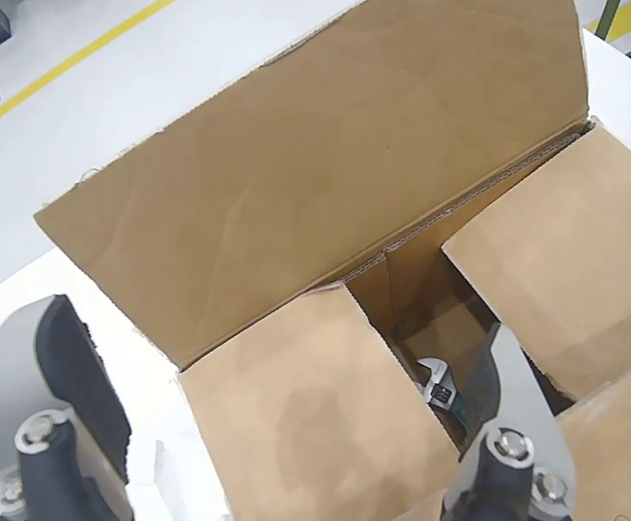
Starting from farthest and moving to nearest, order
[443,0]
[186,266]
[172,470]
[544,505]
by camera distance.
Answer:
[172,470] > [186,266] > [443,0] > [544,505]

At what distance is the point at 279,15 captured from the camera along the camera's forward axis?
1720 mm

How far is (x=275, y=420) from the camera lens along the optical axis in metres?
0.218

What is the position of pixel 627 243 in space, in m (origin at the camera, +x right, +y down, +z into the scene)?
(0.167, -0.009, 0.226)

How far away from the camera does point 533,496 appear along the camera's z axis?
77 mm

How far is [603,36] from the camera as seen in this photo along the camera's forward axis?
0.959 metres

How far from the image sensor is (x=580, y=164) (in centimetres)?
25.3

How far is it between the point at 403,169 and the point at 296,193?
5.9 centimetres

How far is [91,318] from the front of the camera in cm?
47.5

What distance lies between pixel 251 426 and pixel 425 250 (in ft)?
0.502

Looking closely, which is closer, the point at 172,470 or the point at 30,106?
the point at 172,470

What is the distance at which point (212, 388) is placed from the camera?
0.234 meters

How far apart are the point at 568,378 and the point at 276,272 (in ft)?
0.532

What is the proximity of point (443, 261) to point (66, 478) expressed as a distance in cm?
26.4

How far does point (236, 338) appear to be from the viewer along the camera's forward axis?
24.6cm

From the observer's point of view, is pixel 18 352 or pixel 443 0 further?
pixel 443 0

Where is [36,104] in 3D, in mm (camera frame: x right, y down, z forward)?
(-1271, -716, 1802)

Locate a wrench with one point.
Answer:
(441,386)
